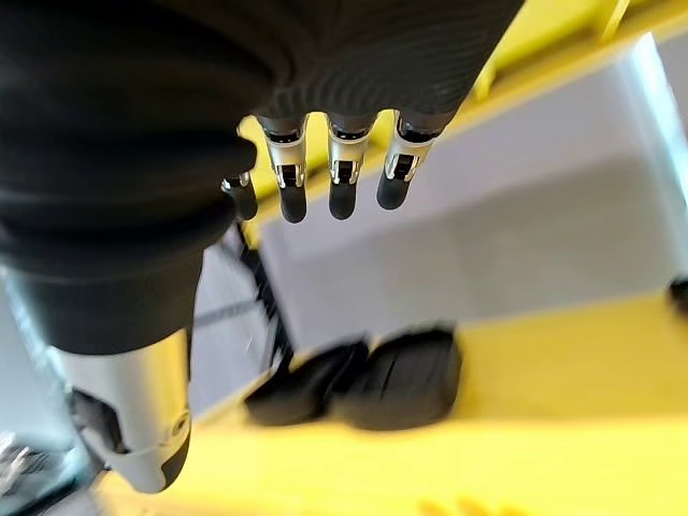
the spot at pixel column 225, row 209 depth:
63mm.
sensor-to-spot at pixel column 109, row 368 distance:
61mm.
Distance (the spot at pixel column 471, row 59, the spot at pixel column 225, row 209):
61mm.
